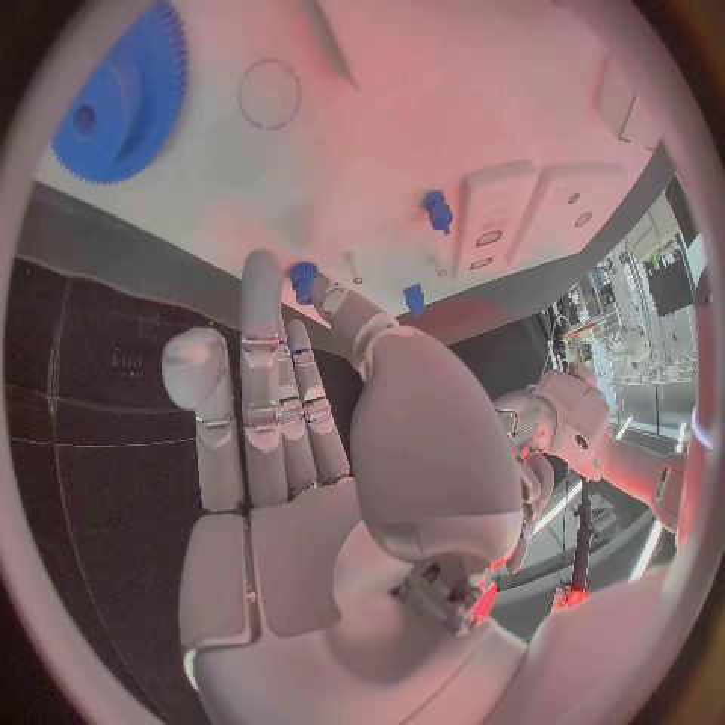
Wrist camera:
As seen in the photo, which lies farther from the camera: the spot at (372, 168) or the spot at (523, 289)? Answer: The farther one is the spot at (523, 289).
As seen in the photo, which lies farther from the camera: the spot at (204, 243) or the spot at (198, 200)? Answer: The farther one is the spot at (204, 243).
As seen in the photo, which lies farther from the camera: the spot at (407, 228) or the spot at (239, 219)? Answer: The farther one is the spot at (407, 228).
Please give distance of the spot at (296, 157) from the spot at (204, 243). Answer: ~7.2 centimetres
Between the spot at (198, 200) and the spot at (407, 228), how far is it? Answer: Close to 13.3 centimetres.
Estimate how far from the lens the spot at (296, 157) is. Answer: The spot at (296, 157) sits about 7.3 centimetres away.
